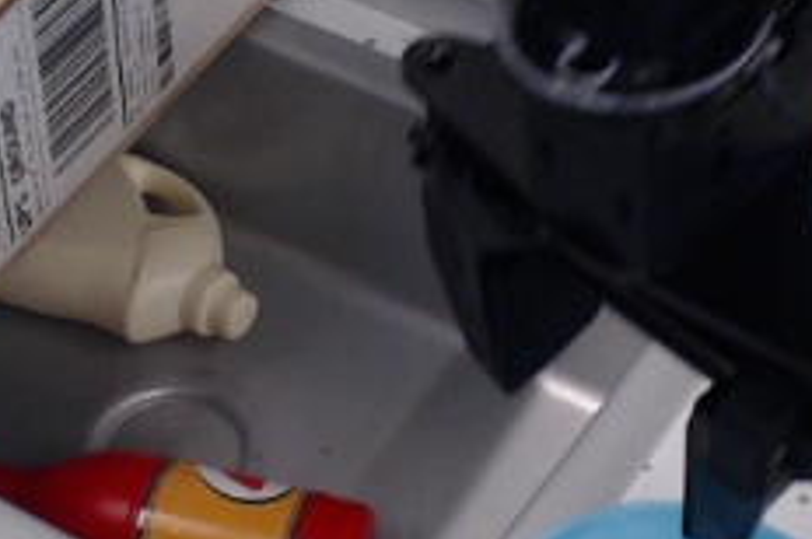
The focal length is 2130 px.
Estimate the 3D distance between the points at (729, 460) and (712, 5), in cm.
8.3
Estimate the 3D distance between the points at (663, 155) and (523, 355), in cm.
9.9
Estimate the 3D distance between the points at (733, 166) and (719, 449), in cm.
4.7
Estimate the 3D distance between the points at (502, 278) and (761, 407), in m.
0.062
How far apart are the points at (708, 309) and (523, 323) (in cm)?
7.1
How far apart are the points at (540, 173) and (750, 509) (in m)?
0.066
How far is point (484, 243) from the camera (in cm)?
36.3
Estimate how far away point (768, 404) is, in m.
0.330
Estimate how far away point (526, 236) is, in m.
0.367
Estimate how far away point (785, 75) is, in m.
0.317
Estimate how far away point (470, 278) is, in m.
0.371
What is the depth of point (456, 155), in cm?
36.5
